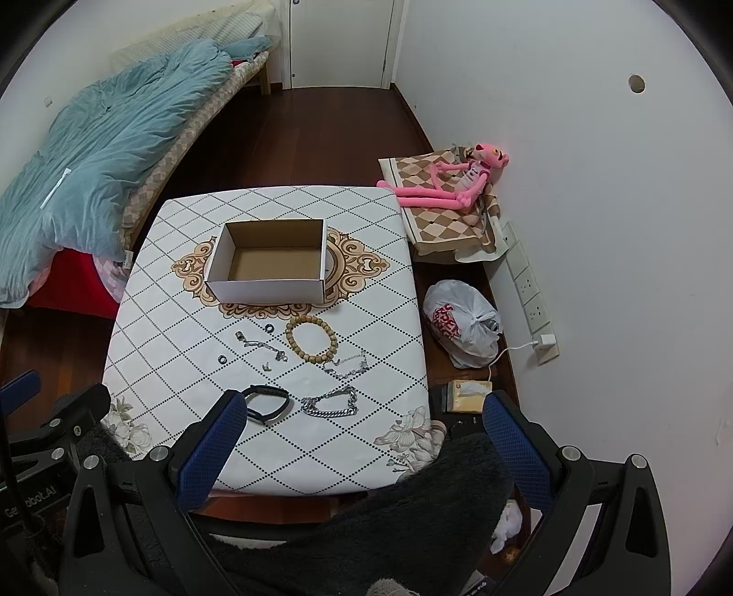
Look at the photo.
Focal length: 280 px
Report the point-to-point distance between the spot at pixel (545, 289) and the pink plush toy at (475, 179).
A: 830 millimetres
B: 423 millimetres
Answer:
B: 423 millimetres
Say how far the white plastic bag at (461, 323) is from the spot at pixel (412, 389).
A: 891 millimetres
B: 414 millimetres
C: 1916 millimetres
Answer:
B: 414 millimetres
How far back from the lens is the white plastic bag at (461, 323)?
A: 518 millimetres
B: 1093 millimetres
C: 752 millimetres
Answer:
C: 752 millimetres
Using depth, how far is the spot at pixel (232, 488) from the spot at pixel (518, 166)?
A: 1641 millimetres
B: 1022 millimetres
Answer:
B: 1022 millimetres
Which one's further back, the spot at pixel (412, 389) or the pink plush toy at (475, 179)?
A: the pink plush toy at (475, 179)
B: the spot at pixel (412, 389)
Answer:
A: the pink plush toy at (475, 179)
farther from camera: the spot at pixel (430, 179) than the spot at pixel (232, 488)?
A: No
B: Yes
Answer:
B: Yes
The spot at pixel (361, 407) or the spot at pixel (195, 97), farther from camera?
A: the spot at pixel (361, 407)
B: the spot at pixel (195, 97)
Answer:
B: the spot at pixel (195, 97)
